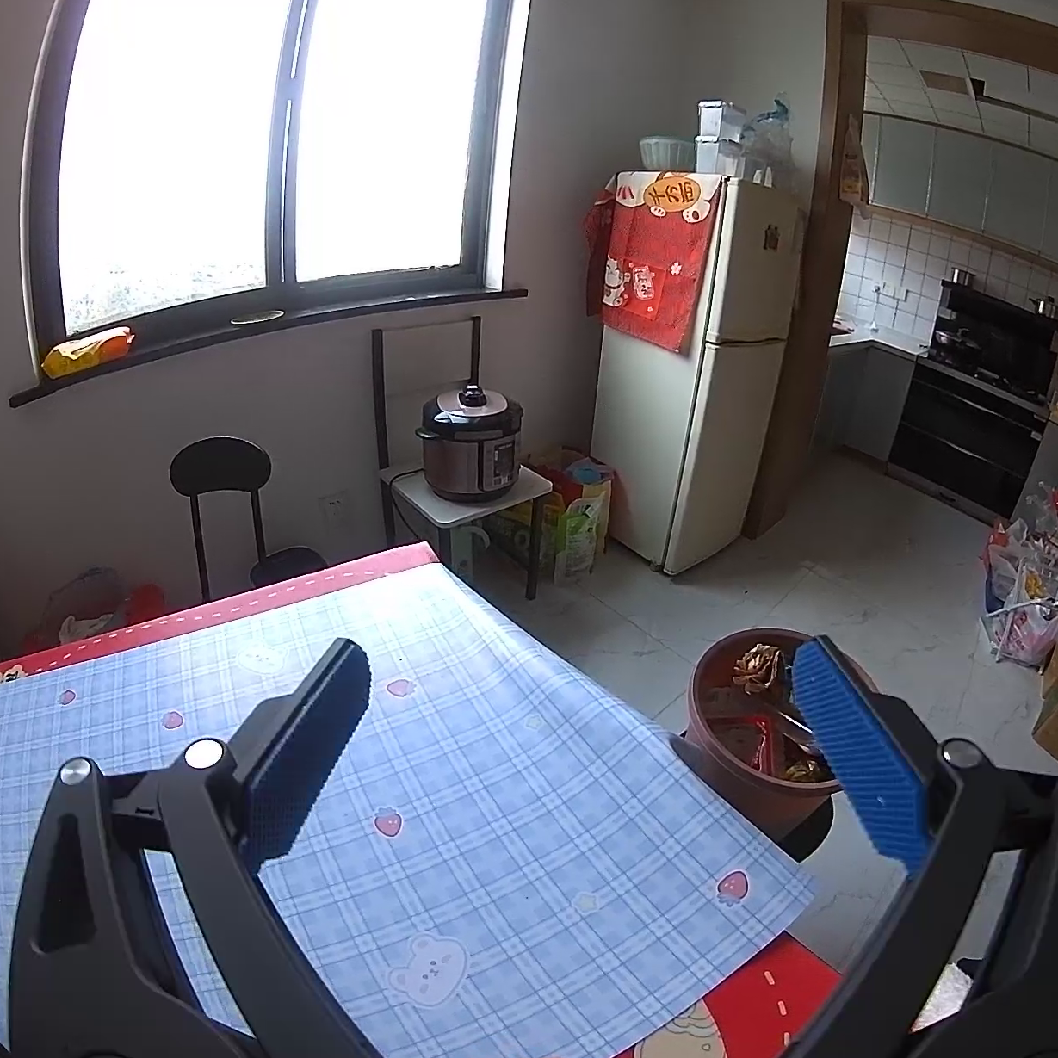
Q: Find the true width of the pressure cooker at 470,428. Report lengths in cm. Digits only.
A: 26.3
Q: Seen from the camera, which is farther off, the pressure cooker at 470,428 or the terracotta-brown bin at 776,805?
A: pressure cooker
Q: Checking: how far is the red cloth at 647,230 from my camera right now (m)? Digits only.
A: 1.533
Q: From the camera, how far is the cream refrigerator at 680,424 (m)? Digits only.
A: 1.681
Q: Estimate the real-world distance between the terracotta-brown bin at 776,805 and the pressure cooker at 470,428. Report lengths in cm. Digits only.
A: 109.0
